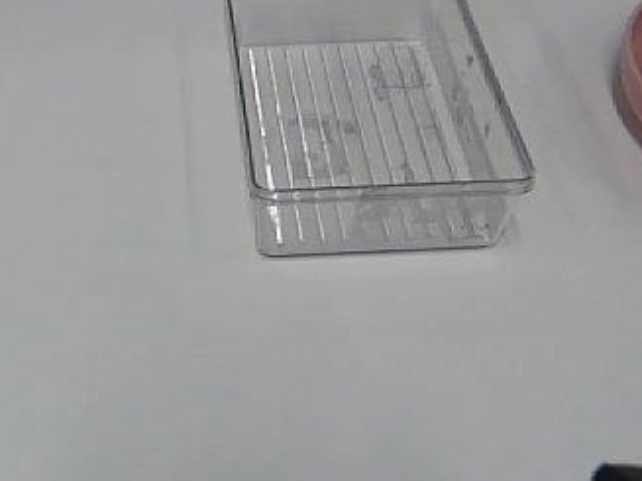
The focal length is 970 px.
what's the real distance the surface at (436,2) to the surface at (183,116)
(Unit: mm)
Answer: 165 mm
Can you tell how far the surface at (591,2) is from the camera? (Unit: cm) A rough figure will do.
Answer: 66 cm
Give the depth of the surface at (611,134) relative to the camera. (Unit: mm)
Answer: 569 mm
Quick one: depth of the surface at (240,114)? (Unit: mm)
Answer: 521 mm
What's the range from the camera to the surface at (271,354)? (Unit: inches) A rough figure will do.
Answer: 17 in
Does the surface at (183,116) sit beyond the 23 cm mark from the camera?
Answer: yes
